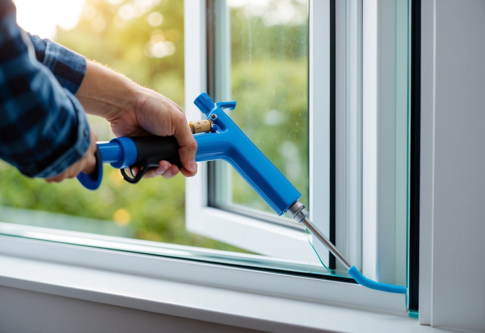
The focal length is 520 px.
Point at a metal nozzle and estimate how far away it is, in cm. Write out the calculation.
Location: (304, 219)
Opposite edges: (291, 205), (350, 268)
Span in the image = sqrt((350 - 291)^2 + (268 - 205)^2) = 86 px
Physical span ≈ 13.2 cm
Distance = focal length * physical span / span in the image = 520 * 13.2 / 86 = 79.8 cm
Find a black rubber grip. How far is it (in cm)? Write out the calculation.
Location: (152, 154)
Opposite edges: (121, 173), (176, 140)
Span in the image = sqrt((176 - 121)^2 + (173 - 140)^2) = 64 px
Physical span ≈ 8.9 cm
Distance = focal length * physical span / span in the image = 520 * 8.9 / 64 = 72.3 cm
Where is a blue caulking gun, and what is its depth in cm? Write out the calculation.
Location: (220, 148)
Opposite edges: (99, 143), (405, 287)
Span in the image = sqrt((405 - 99)^2 + (287 - 143)^2) = 338 px
Physical span ≈ 50.8 cm
Distance = focal length * physical span / span in the image = 520 * 50.8 / 338 = 78.2 cm
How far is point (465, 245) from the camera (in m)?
0.743
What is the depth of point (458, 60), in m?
0.721
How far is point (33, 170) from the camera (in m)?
0.621
